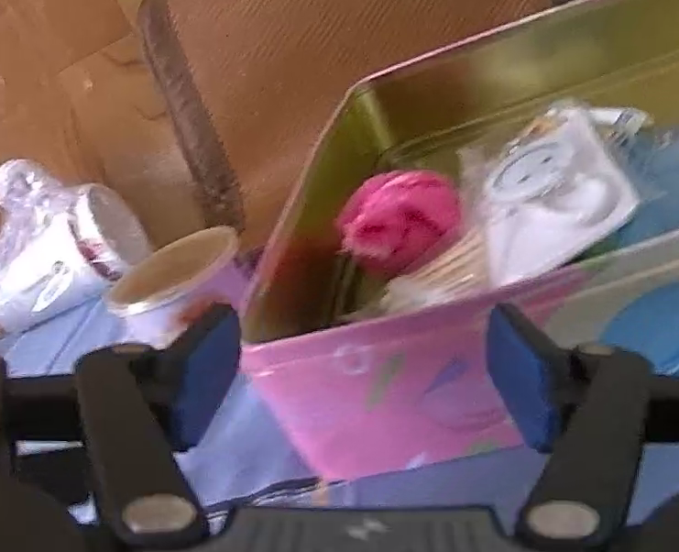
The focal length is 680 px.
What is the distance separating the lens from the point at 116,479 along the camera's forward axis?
0.218ft

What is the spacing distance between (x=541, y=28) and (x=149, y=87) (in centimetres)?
35.2

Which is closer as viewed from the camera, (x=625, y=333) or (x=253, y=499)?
(x=625, y=333)

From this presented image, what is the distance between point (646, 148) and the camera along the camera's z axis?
271mm

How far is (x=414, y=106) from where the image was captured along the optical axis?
1.523ft

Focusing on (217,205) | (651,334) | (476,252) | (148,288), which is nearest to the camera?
(651,334)

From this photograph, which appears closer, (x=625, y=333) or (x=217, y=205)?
(x=625, y=333)

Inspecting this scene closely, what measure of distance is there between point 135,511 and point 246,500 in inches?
8.47

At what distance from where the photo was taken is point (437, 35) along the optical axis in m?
0.54

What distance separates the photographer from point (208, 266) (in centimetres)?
35.1

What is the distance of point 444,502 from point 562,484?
169 millimetres

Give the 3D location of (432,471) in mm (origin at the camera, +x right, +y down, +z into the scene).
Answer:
(33, 72, 238)

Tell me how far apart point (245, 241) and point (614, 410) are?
1.513 feet

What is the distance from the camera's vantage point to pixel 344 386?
0.22m

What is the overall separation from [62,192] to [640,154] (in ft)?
1.52

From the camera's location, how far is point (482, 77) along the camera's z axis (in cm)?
44.6

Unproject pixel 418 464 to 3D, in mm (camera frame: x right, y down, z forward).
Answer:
(28, 70, 241)

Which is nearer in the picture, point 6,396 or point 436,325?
point 6,396

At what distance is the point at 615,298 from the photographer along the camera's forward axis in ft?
0.61

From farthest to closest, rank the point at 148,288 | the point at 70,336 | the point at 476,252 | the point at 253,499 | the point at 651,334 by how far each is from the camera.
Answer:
the point at 70,336 → the point at 148,288 → the point at 476,252 → the point at 253,499 → the point at 651,334

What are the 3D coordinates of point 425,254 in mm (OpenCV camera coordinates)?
(41, -10, 321)

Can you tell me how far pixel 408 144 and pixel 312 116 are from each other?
0.380ft

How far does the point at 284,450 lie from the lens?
282mm
